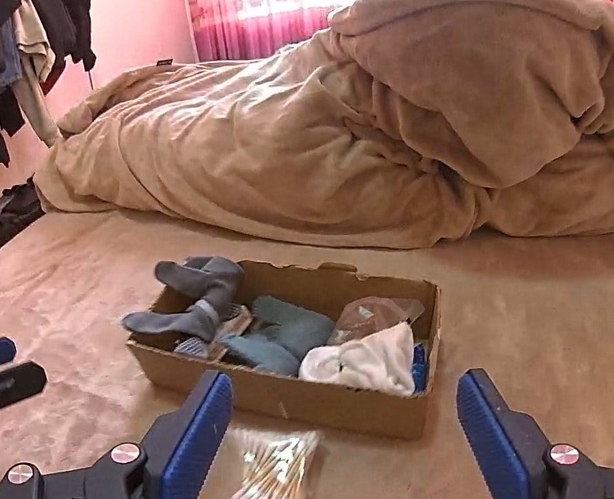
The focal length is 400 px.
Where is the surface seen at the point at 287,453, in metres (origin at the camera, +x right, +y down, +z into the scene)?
(-0.016, 0.143, 0.252)

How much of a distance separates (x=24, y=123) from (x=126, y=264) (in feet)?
4.997

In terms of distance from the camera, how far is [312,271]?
36.4 centimetres

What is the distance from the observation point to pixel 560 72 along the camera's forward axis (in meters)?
0.299

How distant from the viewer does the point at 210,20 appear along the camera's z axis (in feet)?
8.781

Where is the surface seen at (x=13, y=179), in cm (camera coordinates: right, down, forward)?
(-151.1, -37.6, 159.7)

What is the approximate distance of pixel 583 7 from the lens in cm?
25.4

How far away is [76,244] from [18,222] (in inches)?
42.11

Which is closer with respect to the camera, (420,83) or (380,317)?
(380,317)

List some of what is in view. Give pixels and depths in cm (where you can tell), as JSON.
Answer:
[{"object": "bed", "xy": [576, 350], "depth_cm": 31.0}, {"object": "cardboard box", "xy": [287, 402], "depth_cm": 28.3}, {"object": "clear pouch", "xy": [380, 312]}, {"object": "grey sock", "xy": [203, 302], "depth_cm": 34.5}]

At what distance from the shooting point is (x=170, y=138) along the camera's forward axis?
2.018 ft

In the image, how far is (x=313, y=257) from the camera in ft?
1.675

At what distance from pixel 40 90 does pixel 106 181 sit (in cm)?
125.2

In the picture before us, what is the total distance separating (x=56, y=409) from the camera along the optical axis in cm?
33.6

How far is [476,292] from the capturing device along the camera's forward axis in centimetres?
40.5

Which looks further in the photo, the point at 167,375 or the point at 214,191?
the point at 214,191

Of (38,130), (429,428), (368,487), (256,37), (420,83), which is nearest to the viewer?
(368,487)

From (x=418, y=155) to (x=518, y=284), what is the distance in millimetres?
216
